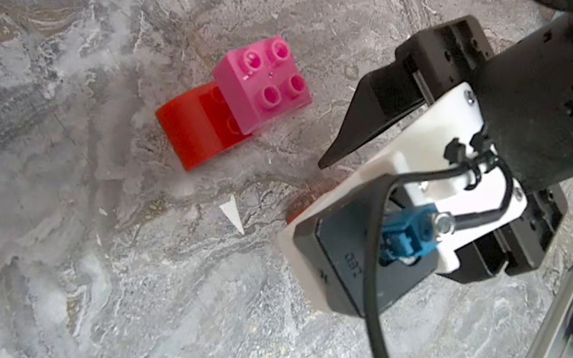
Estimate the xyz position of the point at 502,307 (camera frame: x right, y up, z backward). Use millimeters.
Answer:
(169, -93, -351)

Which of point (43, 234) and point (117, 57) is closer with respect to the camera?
point (43, 234)

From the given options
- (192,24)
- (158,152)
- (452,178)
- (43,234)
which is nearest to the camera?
(452,178)

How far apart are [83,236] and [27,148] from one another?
0.041 meters

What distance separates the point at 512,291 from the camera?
1.183 ft

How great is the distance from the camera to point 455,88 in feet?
0.607

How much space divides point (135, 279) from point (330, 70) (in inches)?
6.66

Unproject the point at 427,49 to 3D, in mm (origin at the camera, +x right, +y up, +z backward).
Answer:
(58, 49, -187)

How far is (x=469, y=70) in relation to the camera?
198 millimetres

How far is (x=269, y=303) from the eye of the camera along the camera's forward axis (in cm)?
25.9

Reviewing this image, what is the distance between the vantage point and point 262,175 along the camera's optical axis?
275 mm

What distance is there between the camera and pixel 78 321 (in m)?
0.217

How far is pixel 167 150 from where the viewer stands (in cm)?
25.2

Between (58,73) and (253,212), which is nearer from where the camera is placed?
(58,73)

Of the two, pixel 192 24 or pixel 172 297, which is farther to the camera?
pixel 192 24

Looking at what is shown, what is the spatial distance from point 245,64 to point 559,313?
0.345 m

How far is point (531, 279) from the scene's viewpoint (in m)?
0.376

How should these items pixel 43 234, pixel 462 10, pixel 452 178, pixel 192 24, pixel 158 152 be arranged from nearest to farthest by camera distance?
pixel 452 178 → pixel 43 234 → pixel 158 152 → pixel 192 24 → pixel 462 10

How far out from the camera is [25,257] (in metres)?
0.214

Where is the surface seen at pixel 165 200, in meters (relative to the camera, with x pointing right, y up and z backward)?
(-0.056, -0.010, -0.246)

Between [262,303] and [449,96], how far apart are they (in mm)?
141

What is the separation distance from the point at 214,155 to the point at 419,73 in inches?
4.23

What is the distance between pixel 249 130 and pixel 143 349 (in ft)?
0.333
